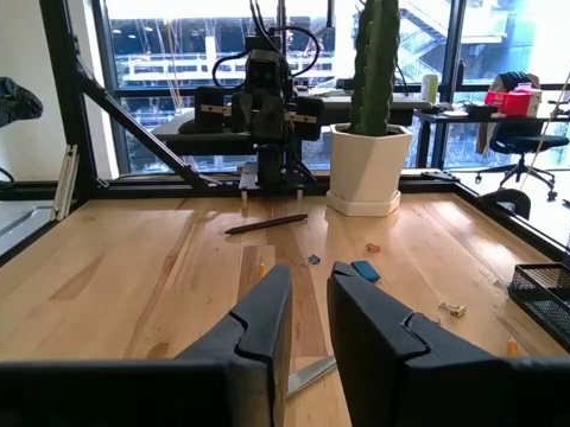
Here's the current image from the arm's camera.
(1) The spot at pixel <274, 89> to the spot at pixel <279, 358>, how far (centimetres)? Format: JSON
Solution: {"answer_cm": 53.6}
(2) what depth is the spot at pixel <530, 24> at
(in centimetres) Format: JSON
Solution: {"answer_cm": 327.8}
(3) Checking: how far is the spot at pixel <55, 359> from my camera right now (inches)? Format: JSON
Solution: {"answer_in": 13.2}
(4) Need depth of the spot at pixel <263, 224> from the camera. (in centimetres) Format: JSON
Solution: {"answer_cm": 62.6}
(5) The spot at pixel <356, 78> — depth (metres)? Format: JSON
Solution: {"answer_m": 0.627}
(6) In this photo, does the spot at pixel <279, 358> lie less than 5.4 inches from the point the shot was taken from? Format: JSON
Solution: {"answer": true}
